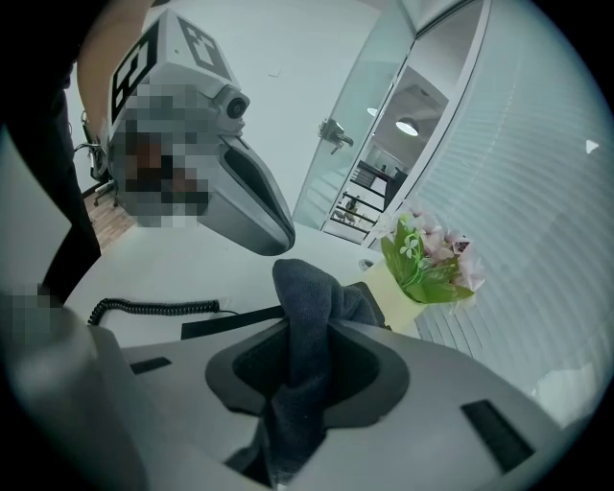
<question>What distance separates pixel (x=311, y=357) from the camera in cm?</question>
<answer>7.8 cm</answer>
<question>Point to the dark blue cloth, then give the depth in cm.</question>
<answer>(x=301, y=287), 10.6 cm</answer>
